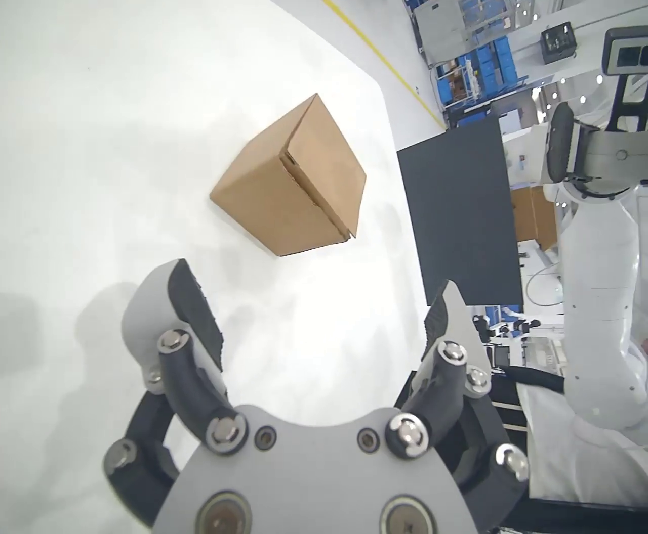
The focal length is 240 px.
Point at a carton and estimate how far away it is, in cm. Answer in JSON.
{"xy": [293, 182], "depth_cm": 15.3}
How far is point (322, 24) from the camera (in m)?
1.695
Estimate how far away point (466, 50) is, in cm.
479.4
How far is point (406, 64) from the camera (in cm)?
349.9
